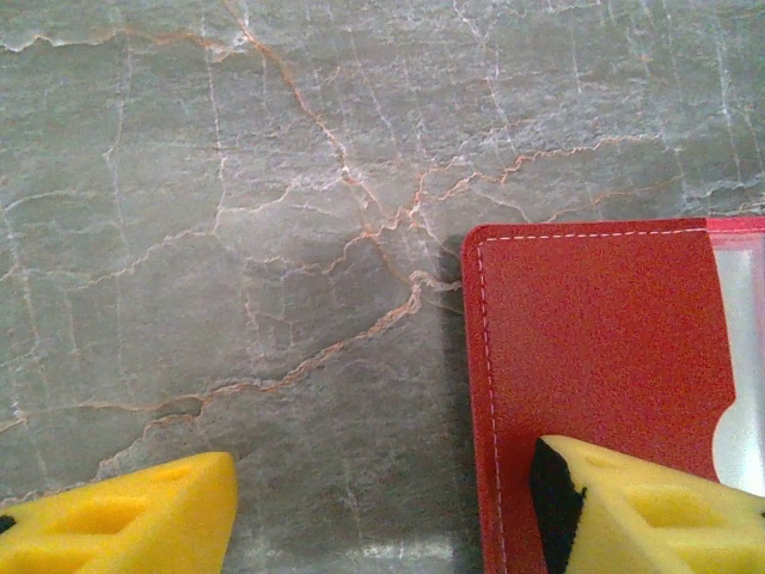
**Question:** Work out how far left or right the wallet is from the claw.
(a) 51 mm left
(b) 51 mm right
**Answer:** b

**Question:** State the up/down offset of the wallet from the gripper's pointing line in the gripper's own frame.
**Answer:** 19 mm up

**Question:** Quick check: fingertips to the wallet, along the approach axis, how far?
**Answer:** 20 mm

